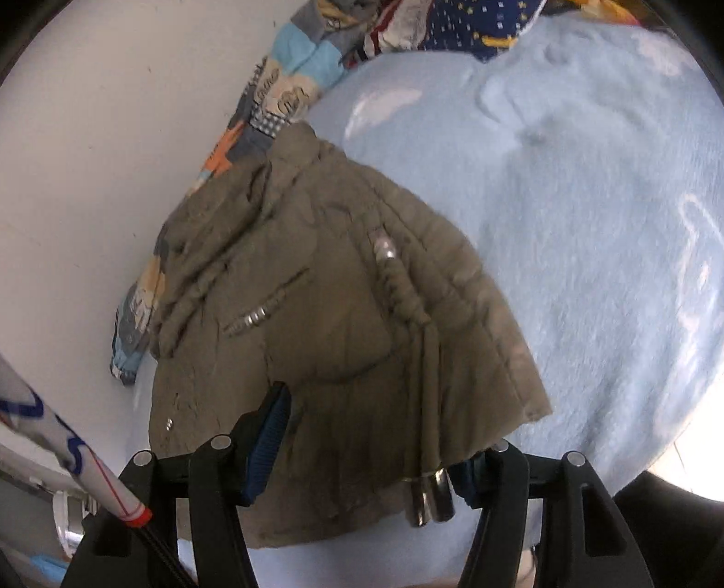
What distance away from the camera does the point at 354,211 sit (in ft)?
0.594

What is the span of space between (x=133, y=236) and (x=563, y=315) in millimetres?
1573

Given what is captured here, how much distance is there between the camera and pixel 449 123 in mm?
217

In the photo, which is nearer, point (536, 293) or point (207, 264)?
point (536, 293)

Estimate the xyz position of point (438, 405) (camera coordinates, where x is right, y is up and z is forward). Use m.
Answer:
(0.026, -0.037, 0.088)

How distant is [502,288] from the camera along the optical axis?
13.1 centimetres

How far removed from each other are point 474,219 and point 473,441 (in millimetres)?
127

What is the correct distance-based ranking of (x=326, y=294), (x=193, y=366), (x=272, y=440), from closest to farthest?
(x=272, y=440)
(x=326, y=294)
(x=193, y=366)

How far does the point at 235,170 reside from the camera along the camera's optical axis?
0.429 metres

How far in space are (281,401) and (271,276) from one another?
0.138 metres

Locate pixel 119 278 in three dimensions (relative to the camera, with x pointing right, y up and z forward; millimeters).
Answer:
(-1319, 110, 1126)

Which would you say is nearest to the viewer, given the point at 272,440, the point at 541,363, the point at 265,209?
the point at 272,440

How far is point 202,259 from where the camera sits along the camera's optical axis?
1.062 feet

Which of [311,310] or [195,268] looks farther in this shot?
[195,268]

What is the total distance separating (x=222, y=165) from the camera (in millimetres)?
681

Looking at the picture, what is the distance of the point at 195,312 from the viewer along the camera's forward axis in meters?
0.354

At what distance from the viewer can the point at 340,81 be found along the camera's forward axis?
2.053ft

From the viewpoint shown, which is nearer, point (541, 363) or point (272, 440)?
point (272, 440)

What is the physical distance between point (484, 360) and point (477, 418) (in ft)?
0.065

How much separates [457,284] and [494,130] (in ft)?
0.518

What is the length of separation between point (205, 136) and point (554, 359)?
1.326 metres

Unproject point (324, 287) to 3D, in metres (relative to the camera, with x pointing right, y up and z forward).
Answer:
(-0.022, 0.004, 0.166)

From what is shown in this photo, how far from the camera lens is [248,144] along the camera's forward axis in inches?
24.69
